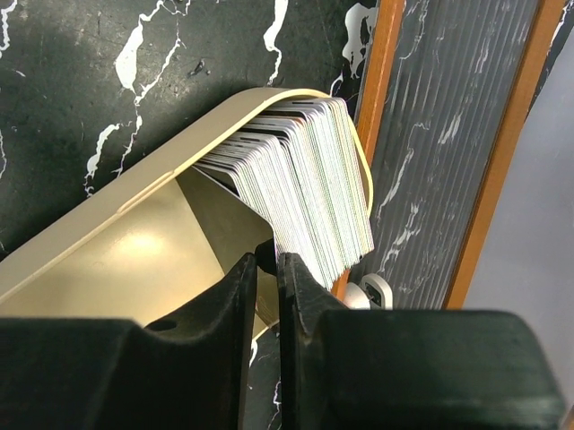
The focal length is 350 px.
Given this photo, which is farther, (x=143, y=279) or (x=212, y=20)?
(x=143, y=279)

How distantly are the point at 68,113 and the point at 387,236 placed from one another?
9.08 inches

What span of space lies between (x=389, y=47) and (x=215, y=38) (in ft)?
0.308

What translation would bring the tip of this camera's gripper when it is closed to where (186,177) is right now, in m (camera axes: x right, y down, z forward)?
(-0.037, -0.035, 0.010)

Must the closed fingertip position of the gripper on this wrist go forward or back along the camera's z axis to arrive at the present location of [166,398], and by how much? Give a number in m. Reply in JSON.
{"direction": "back", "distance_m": 0.106}

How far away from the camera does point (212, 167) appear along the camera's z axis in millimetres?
136

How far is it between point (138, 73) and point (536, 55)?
304mm

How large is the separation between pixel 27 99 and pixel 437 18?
24.2cm

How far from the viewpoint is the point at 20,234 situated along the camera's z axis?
0.149m

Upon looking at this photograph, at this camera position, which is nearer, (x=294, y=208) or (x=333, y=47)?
(x=294, y=208)

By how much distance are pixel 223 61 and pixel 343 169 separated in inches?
3.10

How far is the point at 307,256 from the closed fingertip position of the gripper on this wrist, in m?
0.022

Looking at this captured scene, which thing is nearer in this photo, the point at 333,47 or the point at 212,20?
the point at 212,20

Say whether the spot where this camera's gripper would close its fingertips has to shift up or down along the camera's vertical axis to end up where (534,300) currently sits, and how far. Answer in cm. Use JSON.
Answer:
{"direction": "down", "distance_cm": 6.5}

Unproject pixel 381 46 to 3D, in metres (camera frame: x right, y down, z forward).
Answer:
(0.050, -0.092, 0.187)

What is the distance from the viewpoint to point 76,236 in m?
0.123

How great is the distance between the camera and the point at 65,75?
0.454 ft

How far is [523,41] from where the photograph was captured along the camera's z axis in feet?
0.921

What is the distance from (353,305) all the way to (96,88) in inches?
7.92

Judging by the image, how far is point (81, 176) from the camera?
0.154 metres

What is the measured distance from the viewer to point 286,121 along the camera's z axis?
0.462ft

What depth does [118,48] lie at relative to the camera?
145mm

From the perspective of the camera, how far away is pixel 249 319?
0.358 feet

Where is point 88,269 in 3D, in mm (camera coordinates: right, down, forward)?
(-94, 24, 164)

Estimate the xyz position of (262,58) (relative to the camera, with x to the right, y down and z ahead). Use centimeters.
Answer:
(-1.3, -8.2, 18.0)

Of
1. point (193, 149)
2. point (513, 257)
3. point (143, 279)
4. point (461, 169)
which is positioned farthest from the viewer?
point (513, 257)

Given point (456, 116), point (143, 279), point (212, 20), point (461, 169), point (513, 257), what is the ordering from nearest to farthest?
point (212, 20), point (143, 279), point (456, 116), point (461, 169), point (513, 257)
